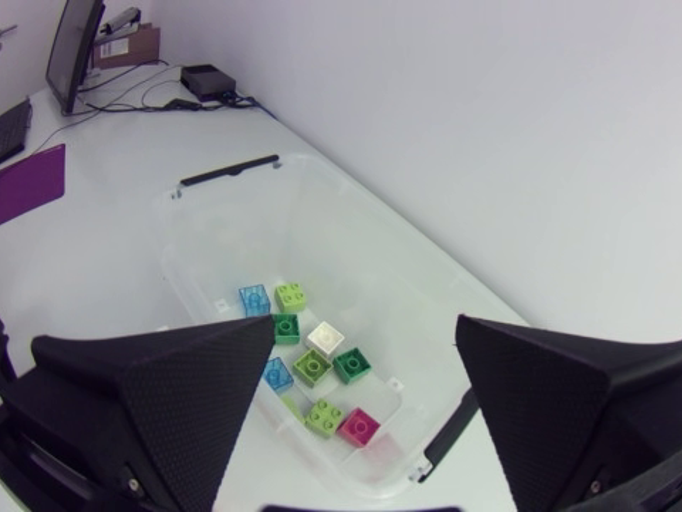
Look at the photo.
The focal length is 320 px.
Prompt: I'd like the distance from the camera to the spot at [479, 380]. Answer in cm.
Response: 8.7 cm from the camera.

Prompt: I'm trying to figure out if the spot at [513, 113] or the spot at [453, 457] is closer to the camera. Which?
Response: The spot at [453, 457].

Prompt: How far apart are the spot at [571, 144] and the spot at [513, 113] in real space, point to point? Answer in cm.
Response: About 10.0 cm.

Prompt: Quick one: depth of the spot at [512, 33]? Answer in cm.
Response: Somewhere near 33.7 cm.

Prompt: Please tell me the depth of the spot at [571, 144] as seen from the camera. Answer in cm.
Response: Close to 34.7 cm.

